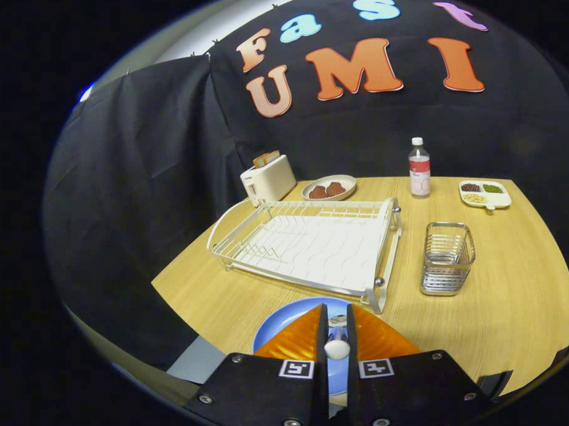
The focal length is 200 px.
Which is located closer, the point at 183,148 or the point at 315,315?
the point at 315,315

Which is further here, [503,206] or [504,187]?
[504,187]

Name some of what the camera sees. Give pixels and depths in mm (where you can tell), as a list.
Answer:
- white toaster [267,178]: 696 mm
- wooden table [509,290]
- white spoon [337,346]: 78 mm
- white dish rack [310,243]: 452 mm
- bottle [420,169]: 418 mm
- blue plate [290,320]

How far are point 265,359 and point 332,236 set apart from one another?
397 mm

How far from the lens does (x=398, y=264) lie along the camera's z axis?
313 mm

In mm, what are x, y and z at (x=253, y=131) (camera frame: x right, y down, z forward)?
(-187, -491, 1000)

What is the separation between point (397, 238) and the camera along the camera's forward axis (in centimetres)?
35.9

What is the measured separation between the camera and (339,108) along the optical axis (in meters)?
0.66

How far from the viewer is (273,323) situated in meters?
0.27

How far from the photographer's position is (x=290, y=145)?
91.6cm

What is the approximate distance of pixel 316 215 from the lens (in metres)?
0.55

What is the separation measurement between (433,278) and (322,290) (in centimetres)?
18.8

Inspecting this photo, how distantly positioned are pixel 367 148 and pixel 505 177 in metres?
0.55

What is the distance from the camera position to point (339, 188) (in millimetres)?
652

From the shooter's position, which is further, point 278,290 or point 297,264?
point 297,264

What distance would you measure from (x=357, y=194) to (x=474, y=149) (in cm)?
46.0

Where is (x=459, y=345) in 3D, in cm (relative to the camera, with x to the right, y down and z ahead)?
(21.1, 20.2, 13.0)

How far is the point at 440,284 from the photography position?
207mm
